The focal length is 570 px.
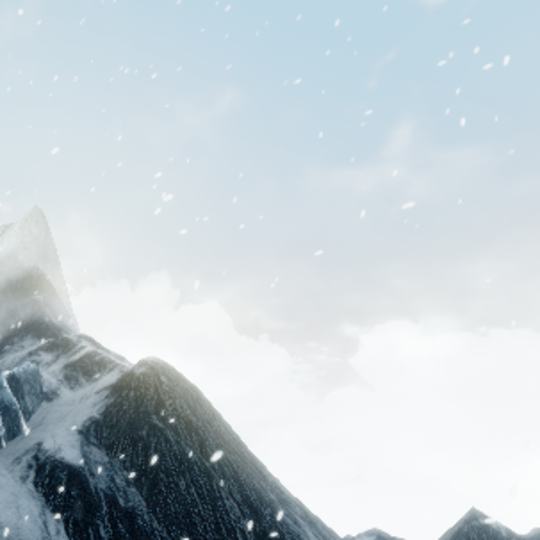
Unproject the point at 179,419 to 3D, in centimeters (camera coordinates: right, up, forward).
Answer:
(-371, -603, 2198)

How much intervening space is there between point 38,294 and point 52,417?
63.4 ft

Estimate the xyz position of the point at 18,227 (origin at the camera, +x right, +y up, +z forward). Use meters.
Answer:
(-24.00, 3.78, 50.61)

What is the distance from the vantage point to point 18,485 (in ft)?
54.6

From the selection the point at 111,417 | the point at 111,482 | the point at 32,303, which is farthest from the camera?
the point at 32,303

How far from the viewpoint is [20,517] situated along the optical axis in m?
15.0

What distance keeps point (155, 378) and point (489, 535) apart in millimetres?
17250

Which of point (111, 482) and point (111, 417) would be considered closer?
point (111, 482)

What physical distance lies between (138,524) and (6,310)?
2601 cm

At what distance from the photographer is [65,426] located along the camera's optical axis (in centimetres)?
2045

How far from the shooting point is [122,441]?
2007 cm

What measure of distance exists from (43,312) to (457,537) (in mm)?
26478

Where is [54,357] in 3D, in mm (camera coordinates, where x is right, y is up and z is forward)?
(-11821, -4947, 29203)

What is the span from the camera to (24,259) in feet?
148

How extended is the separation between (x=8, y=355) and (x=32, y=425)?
34.2 feet

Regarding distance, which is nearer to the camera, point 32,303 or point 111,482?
point 111,482

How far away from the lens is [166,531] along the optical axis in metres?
17.0

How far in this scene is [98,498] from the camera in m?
17.0

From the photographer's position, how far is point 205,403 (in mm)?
24945

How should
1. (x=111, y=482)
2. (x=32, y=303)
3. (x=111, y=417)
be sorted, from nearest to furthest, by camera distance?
(x=111, y=482) < (x=111, y=417) < (x=32, y=303)

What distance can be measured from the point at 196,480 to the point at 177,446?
1.57 m

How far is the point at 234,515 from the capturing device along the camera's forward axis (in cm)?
1904
